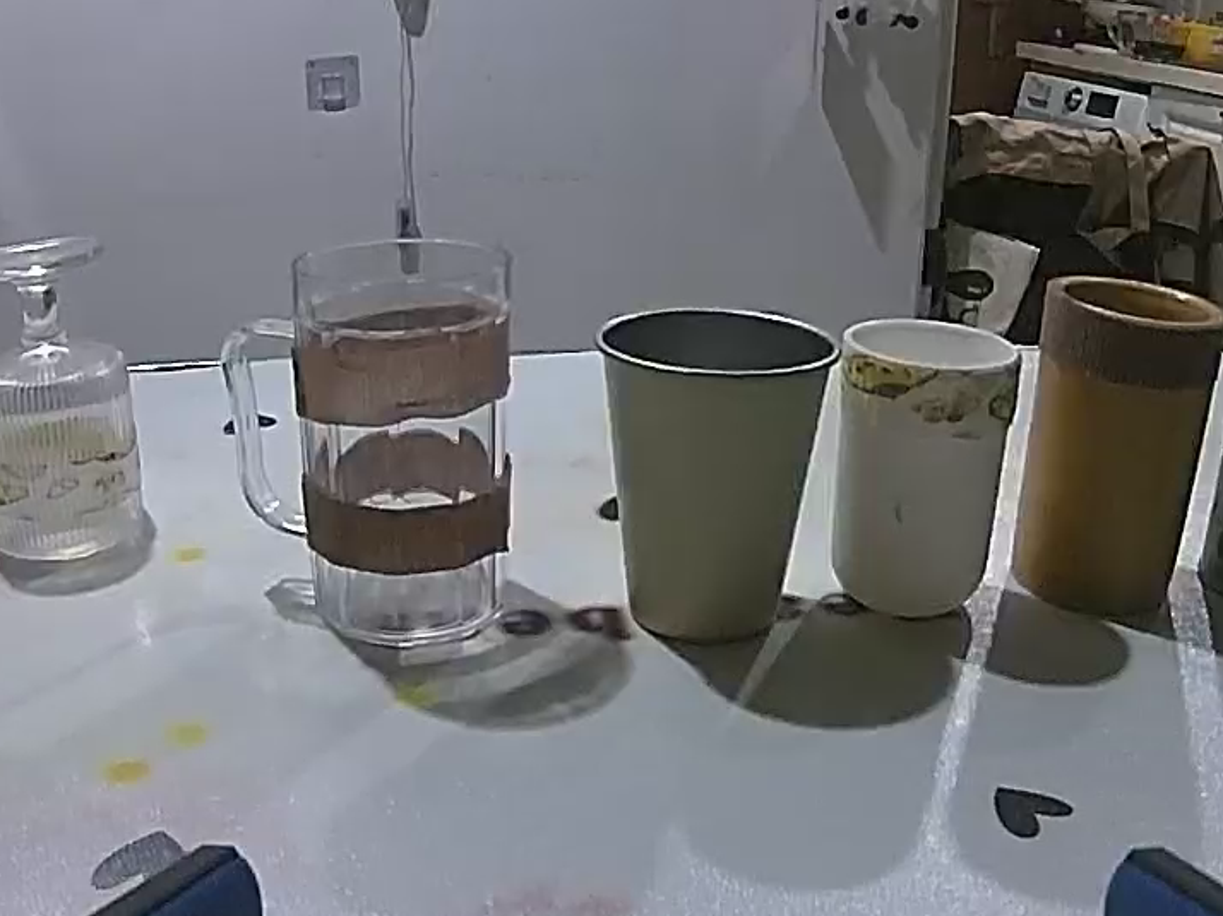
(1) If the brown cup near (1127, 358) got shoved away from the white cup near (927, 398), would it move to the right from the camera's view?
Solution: yes
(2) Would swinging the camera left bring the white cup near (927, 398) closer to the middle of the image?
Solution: no
